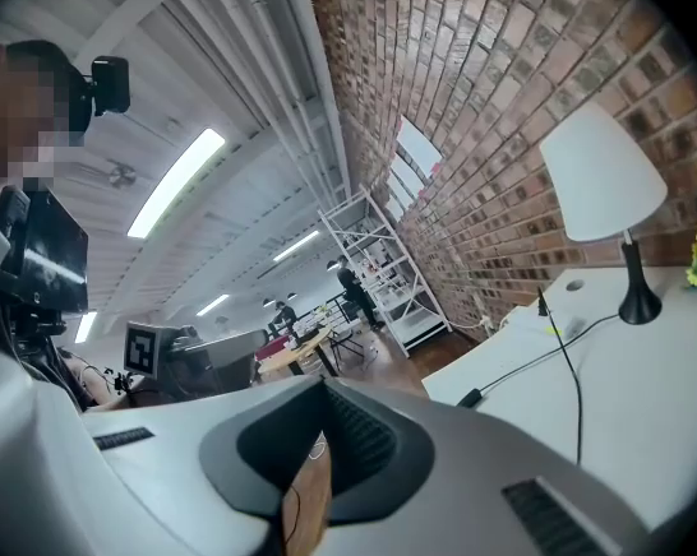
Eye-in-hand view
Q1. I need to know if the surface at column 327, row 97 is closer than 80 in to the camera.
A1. yes

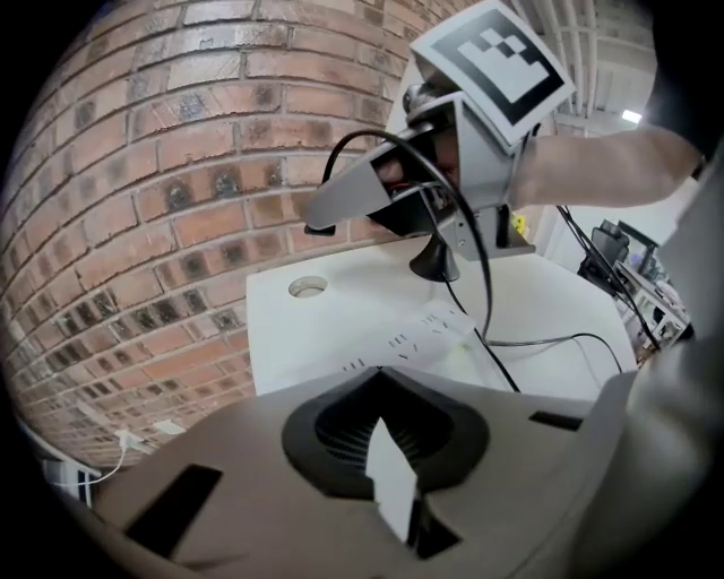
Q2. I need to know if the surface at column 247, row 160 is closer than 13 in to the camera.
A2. yes

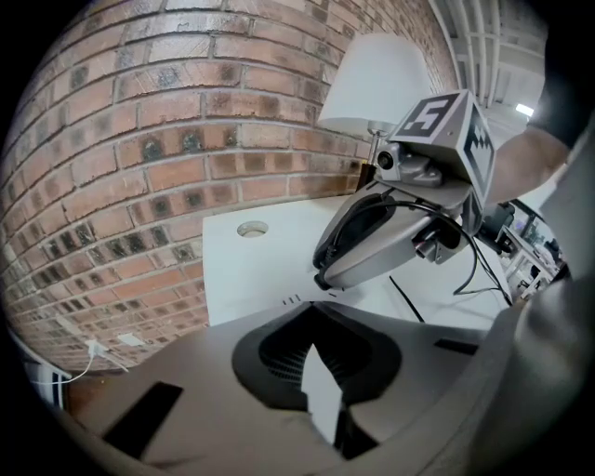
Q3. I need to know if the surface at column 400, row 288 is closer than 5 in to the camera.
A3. no

